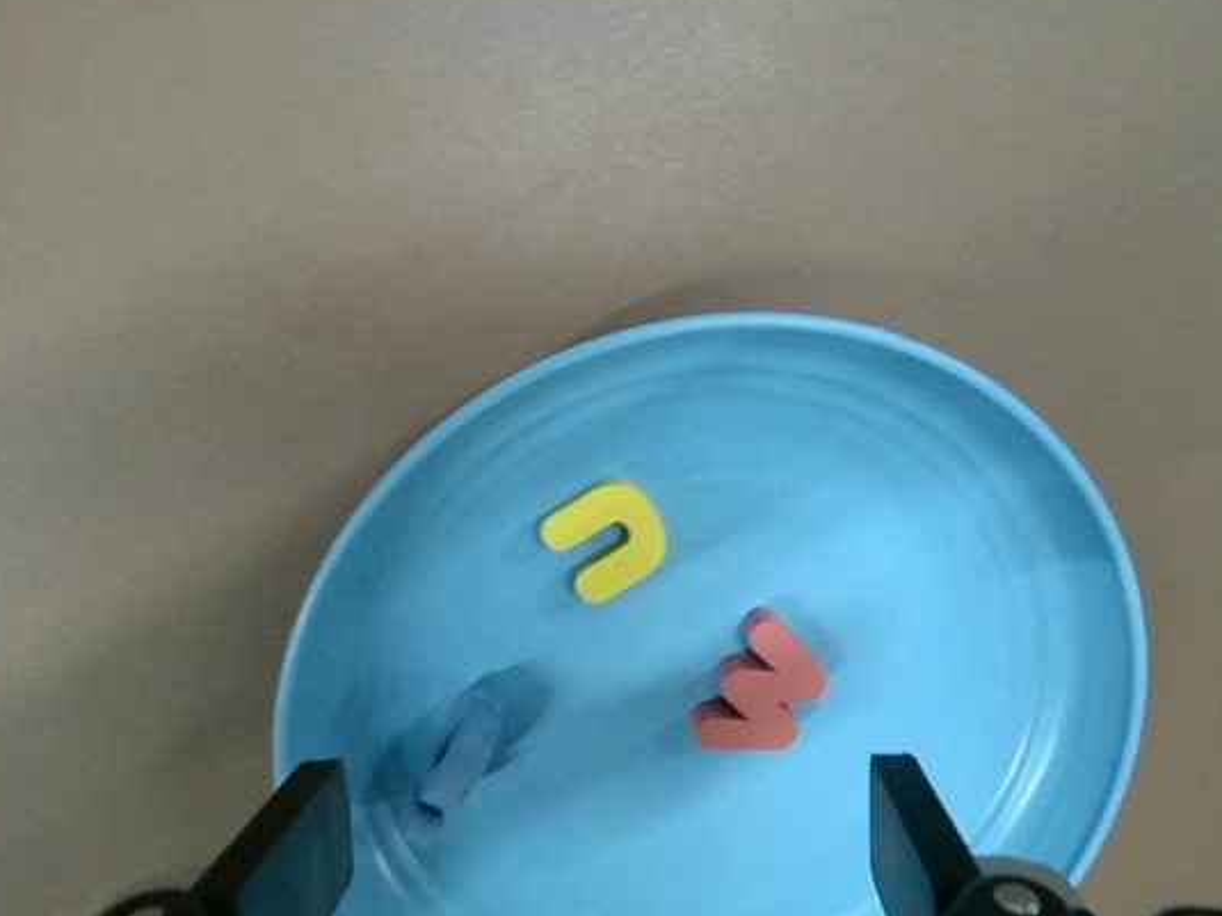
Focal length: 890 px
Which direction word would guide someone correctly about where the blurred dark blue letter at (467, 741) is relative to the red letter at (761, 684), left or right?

Left.

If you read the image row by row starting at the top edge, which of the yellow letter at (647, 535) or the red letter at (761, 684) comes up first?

The yellow letter.

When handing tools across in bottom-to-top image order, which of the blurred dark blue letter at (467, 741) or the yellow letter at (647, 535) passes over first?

The blurred dark blue letter.

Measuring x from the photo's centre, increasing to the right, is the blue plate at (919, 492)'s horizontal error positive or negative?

Positive.

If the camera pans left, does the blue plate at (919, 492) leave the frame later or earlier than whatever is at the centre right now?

Earlier.

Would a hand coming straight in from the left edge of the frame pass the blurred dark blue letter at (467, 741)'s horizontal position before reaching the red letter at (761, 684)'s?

Yes.

